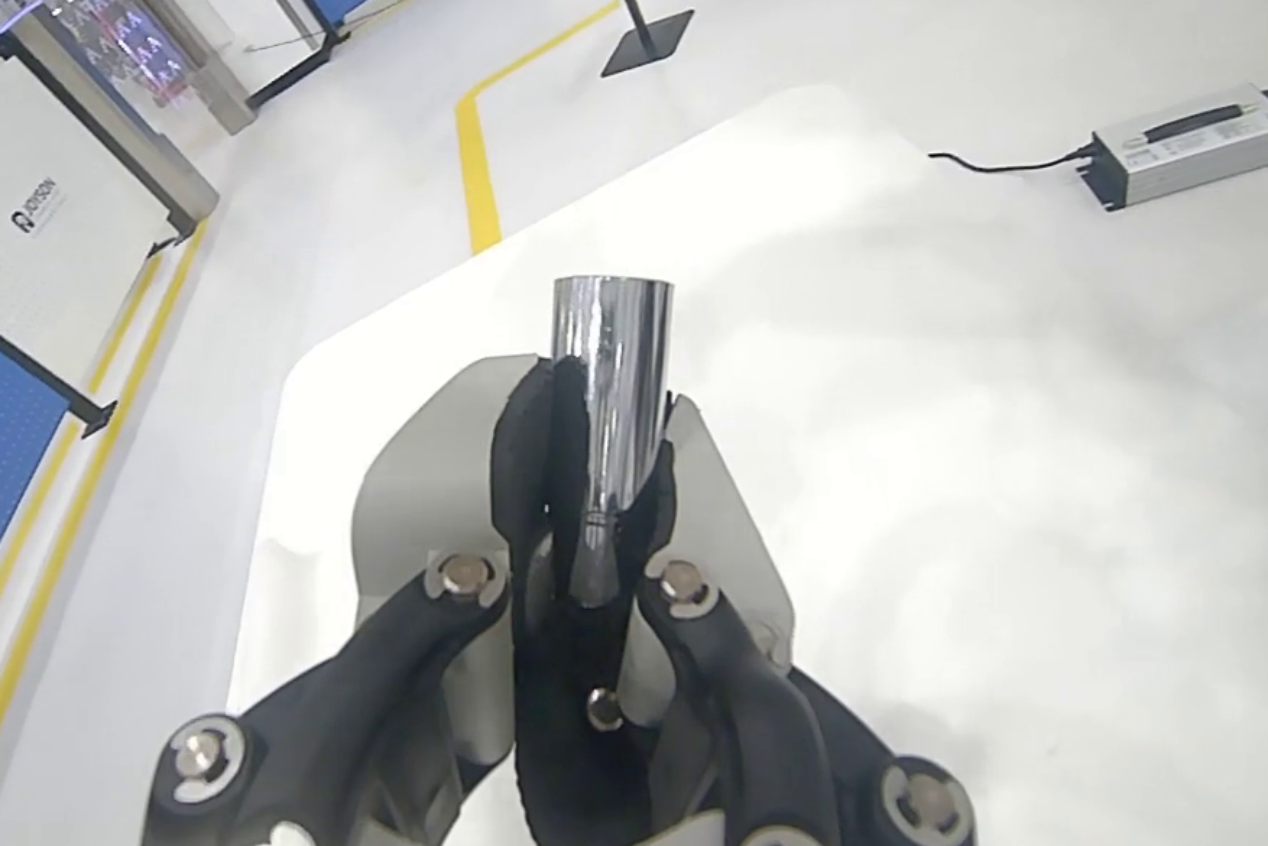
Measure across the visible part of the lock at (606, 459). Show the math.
Real size ≈ 5.1 cm
Endpoints: (602, 597), (613, 274)
Apparent size = √((613 − 602)² + (597 − 274)²) = 323 px
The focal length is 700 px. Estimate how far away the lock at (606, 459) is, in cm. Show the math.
Depth = focal length × real size / apparent size = 700 × 5.1 / 323 = 11.1 cm
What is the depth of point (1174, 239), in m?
1.012
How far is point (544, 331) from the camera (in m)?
0.570
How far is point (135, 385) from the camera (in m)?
2.717
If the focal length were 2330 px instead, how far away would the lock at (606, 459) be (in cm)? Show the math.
Depth = focal length × real size / apparent size = 2330 × 5.1 / 323 = 36.8 cm
